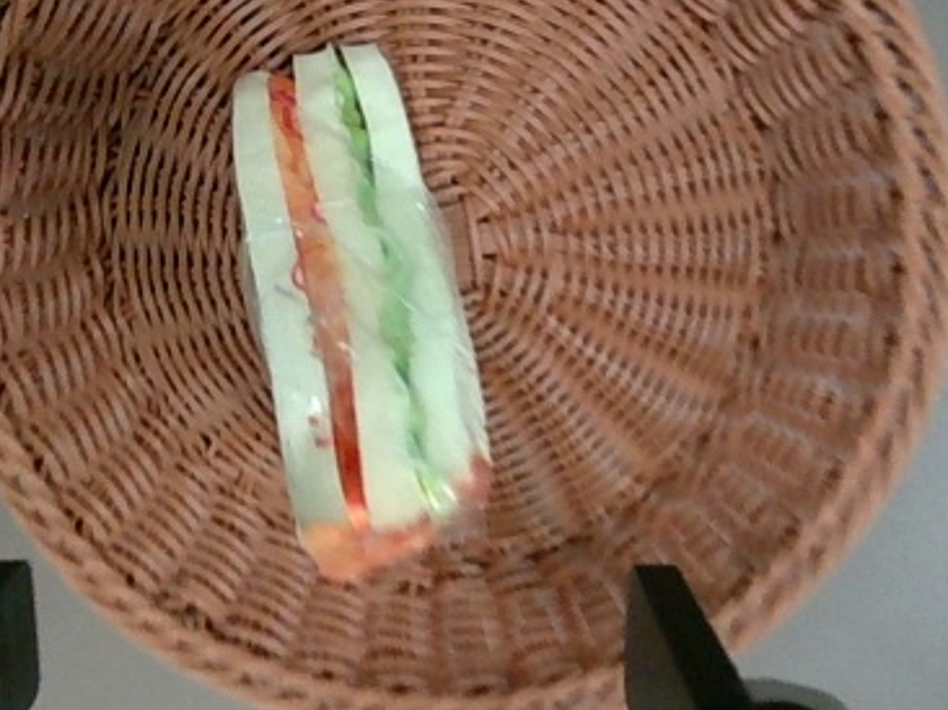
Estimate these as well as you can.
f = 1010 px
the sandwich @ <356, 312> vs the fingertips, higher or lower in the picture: higher
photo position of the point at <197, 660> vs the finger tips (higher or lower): lower
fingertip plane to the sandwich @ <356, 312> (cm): 9
